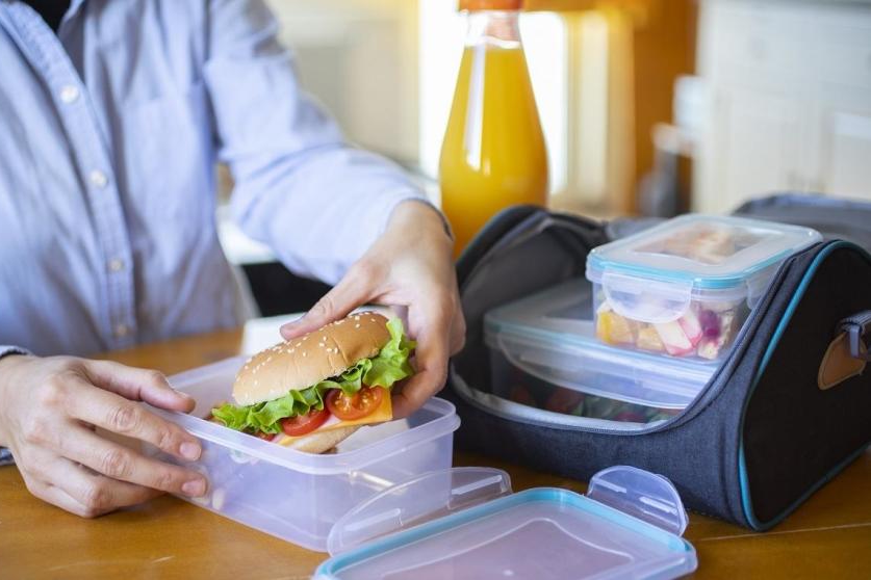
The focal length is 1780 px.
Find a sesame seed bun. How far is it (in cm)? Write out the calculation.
Pixel: (311, 358)
Edge pixels: (232, 393), (386, 322)
Apparent size = sqrt((386 - 232)^2 + (393 - 322)^2) = 170 px
Actual size ≈ 10.2 cm
Distance = focal length * actual size / apparent size = 1780 * 10.2 / 170 = 106.8 cm
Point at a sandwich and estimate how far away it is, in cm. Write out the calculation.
Pixel: (322, 383)
Edge pixels: (224, 424), (415, 343)
Apparent size = sqrt((415 - 224)^2 + (424 - 343)^2) = 207 px
Actual size ≈ 12.5 cm
Distance = focal length * actual size / apparent size = 1780 * 12.5 / 207 = 107.5 cm
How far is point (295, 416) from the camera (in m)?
1.066
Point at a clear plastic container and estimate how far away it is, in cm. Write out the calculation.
Pixel: (298, 474)
Edge pixels: (151, 452), (447, 465)
Apparent size = sqrt((447 - 151)^2 + (465 - 452)^2) = 296 px
Actual size ≈ 17.5 cm
Distance = focal length * actual size / apparent size = 1780 * 17.5 / 296 = 105.2 cm
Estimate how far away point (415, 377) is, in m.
1.092
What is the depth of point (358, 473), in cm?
103.8
